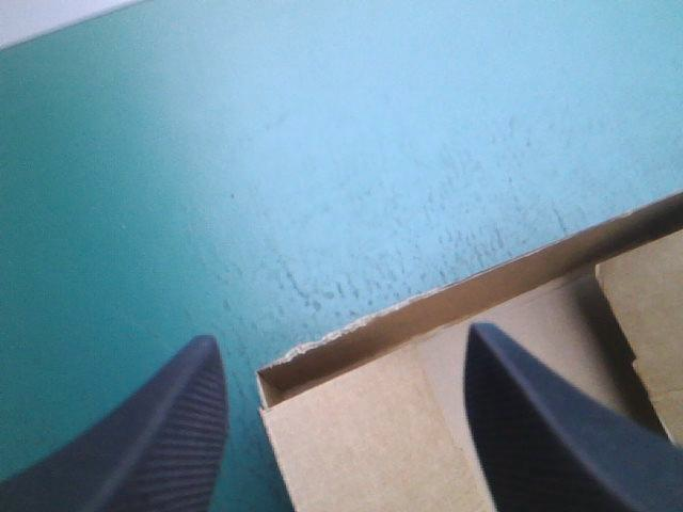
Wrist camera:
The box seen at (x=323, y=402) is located 134 mm from the end effector's fingertips.
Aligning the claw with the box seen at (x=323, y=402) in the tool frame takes 7 mm to the left and 89 mm down.
